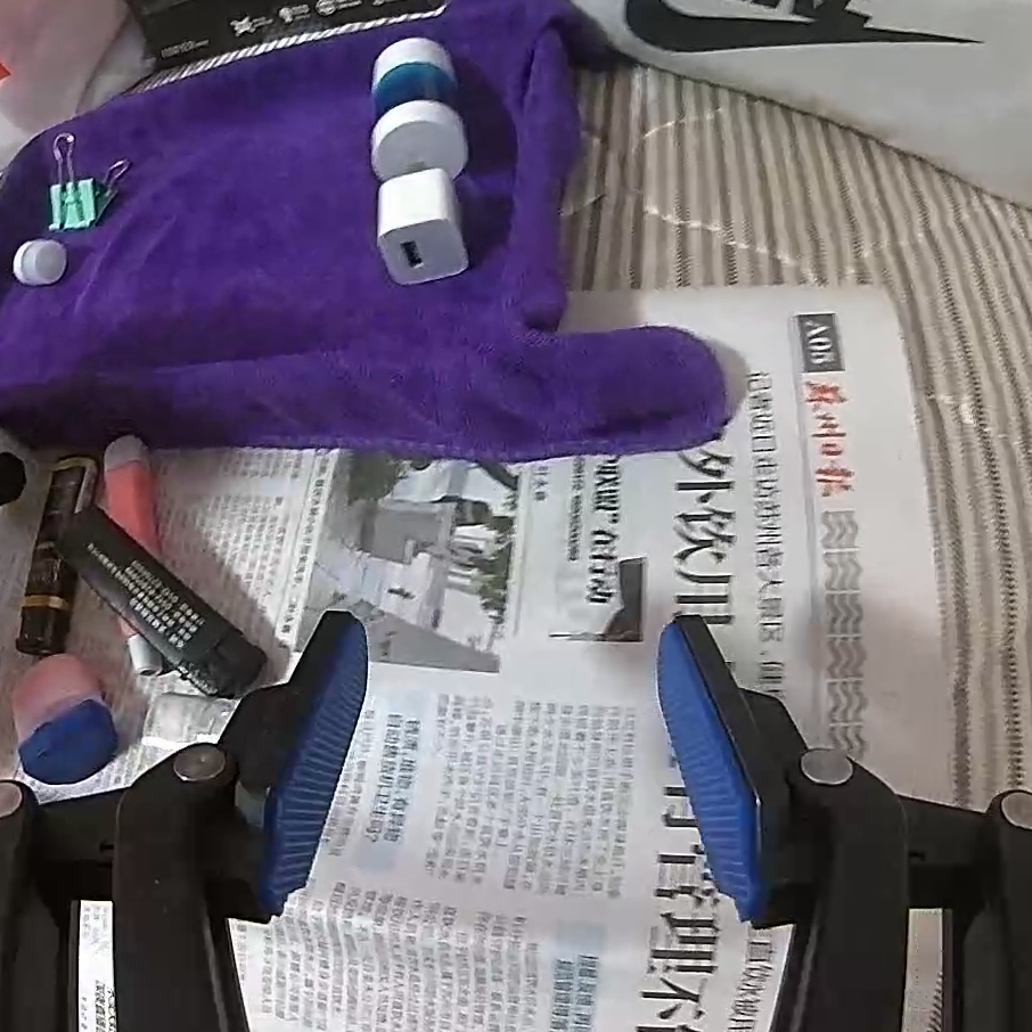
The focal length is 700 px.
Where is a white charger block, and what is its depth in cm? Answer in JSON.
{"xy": [419, 213], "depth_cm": 21.9}
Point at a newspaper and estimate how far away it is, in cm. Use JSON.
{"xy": [508, 959], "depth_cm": 13.3}
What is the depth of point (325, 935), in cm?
14.0
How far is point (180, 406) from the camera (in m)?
0.205
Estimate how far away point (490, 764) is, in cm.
16.1
